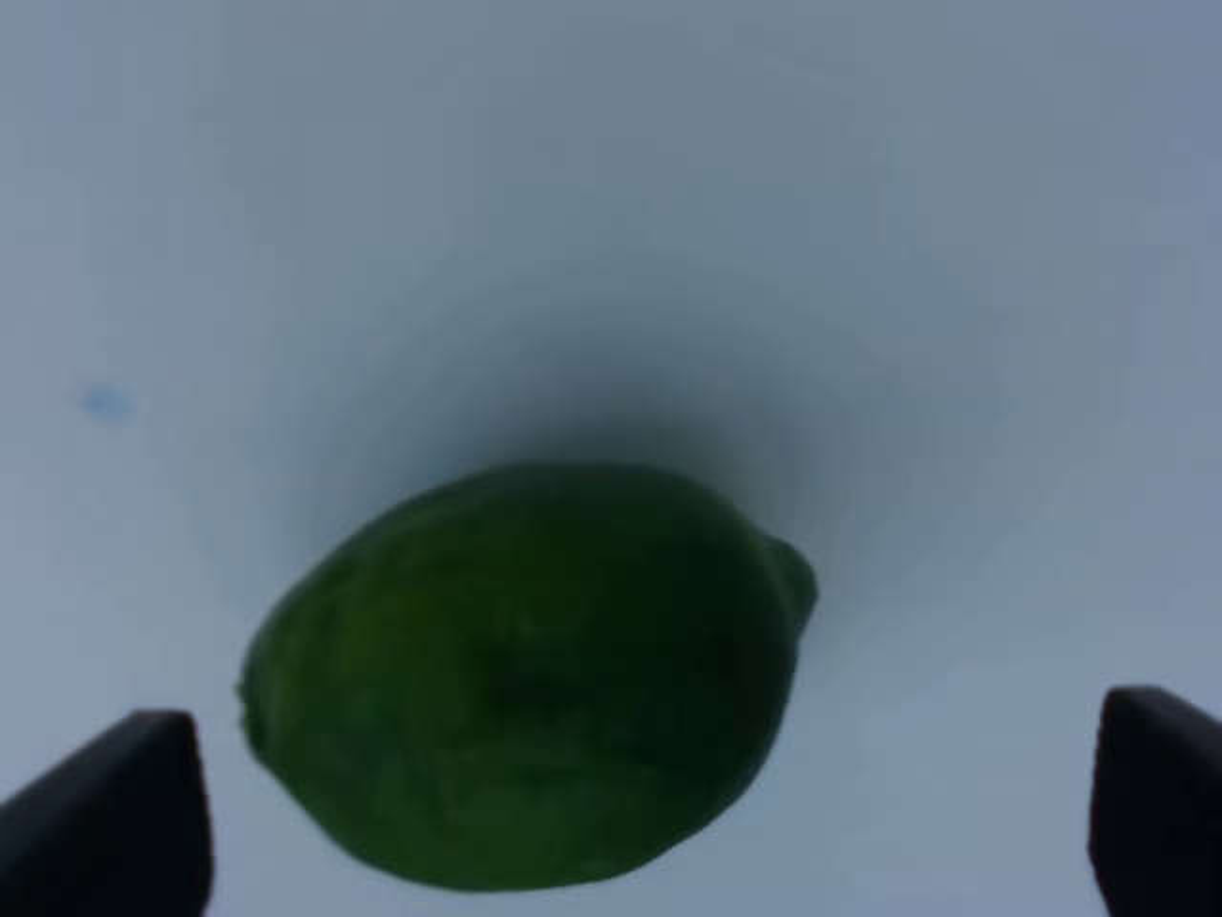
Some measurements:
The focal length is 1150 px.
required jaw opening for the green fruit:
81 mm
